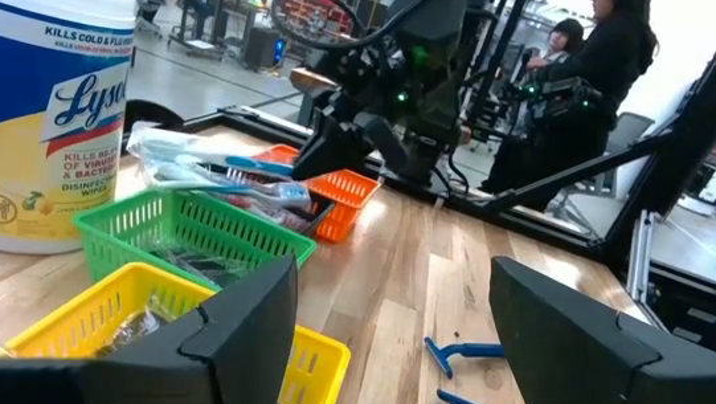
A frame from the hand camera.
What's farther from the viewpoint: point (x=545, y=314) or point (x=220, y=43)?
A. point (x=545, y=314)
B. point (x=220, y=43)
B
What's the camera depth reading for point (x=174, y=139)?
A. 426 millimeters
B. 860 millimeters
A
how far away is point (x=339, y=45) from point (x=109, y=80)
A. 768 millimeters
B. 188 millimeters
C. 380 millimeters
B
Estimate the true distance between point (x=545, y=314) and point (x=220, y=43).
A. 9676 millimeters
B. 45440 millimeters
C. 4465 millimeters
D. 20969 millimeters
C
